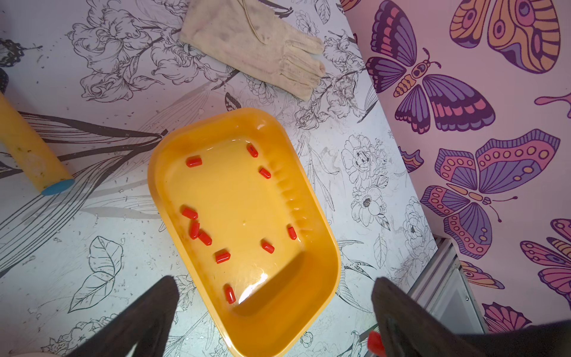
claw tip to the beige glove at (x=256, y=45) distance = 352 millimetres
